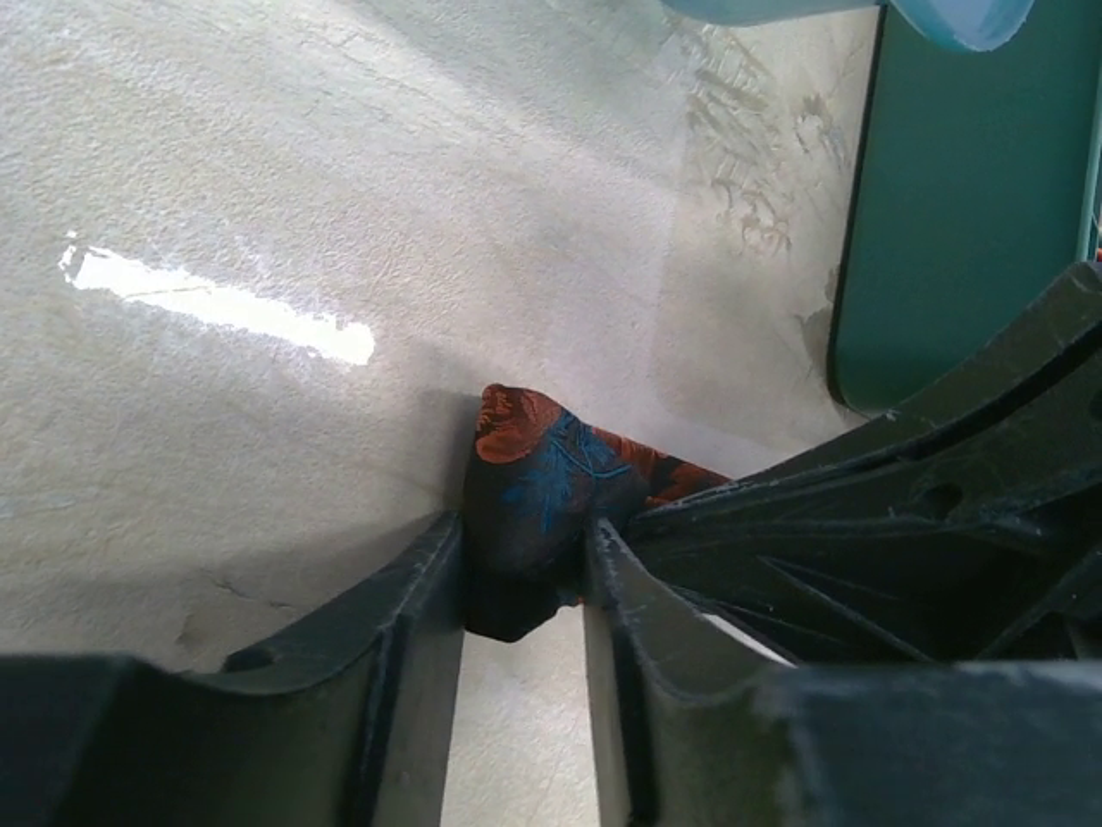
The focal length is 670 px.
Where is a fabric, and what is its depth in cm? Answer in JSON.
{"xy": [544, 469], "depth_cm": 14.3}
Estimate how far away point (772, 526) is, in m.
0.15
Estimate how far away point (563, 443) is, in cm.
14.8
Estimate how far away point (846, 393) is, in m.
0.28
